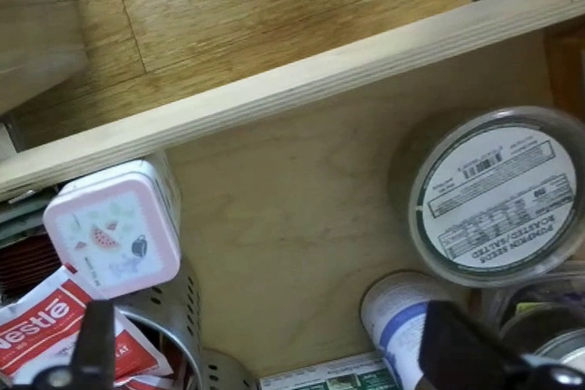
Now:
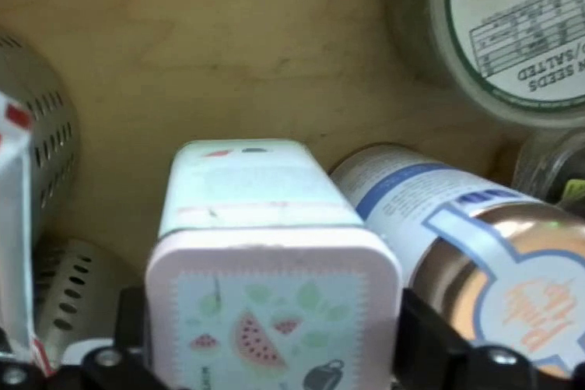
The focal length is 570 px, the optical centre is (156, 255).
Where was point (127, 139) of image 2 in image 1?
[230, 286]
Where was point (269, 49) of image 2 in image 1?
[317, 225]
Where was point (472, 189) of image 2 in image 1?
hidden
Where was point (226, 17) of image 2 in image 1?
[287, 211]
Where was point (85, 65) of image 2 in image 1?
[200, 248]
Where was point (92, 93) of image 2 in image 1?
[205, 262]
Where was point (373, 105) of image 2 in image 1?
[390, 249]
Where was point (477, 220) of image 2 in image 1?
hidden
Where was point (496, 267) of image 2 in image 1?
out of view
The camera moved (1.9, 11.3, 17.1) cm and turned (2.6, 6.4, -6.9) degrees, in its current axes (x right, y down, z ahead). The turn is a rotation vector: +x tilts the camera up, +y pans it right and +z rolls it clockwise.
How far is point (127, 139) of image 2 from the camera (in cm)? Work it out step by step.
Same point in image 1: (230, 286)
Lens distortion: small
With the camera's turn undone = (230, 286) rotated by (-2.6, -6.4, 6.9) degrees = (160, 316)
Disparity in y = 316 − 139 = 177 px
Pixels from centre = 316 − 255 = 61 px
Depth = (focal length × move down − pixels from centre × move ahead) / disparity = (570 × 11.3 − 61 × 17.1) / 177 = (6441 − 1043.1) / 177 = 5397.9 / 177 = 30.5 cm
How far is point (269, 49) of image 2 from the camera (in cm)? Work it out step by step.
Same point in image 1: (317, 225)
Lens distortion: small
With the camera's turn undone = (317, 225) rotated by (-2.6, -6.4, 6.9) degrees = (251, 267)
Disparity in y = 267 − 49 = 218 px
Pixels from centre = 267 − 255 = 12 px
Depth = (focal length × move down − pixels from centre × move ahead) / disparity = (570 × 11.3 − 12 × 17.1) / 218 = (6441 − 205.2) / 218 = 6235.8 / 218 = 28.6 cm
